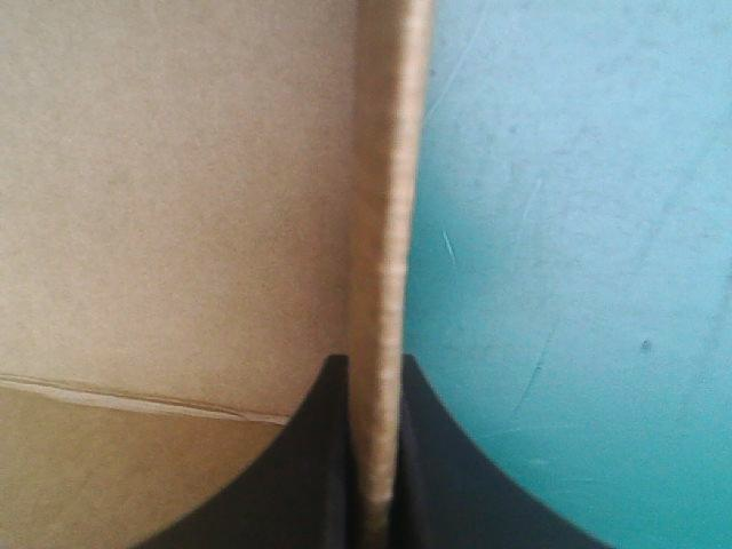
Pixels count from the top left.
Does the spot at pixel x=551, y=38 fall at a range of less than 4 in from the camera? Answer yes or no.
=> No.
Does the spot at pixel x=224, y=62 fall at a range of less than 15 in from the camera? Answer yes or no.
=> Yes.
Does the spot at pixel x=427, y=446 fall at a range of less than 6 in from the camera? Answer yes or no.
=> Yes.
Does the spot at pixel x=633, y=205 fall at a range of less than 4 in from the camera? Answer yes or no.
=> No.
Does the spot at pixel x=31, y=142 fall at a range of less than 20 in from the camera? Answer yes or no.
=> Yes.
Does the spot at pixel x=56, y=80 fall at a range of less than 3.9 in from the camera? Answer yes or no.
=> No.
